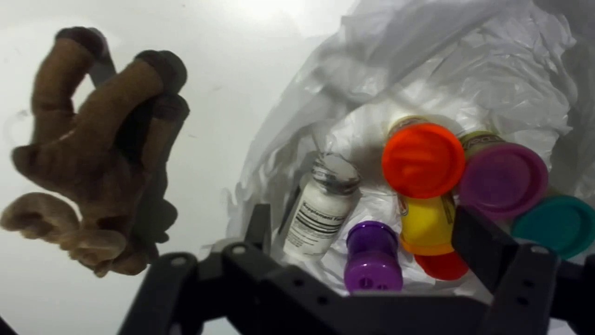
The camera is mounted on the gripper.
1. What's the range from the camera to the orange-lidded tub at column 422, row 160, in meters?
0.226 m
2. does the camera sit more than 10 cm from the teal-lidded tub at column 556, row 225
Yes
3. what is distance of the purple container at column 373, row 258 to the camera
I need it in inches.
10.1 in
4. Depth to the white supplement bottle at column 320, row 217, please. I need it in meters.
0.256 m
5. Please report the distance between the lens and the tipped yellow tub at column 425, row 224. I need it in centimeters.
25.0 cm
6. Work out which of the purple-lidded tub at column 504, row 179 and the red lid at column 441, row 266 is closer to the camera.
The purple-lidded tub
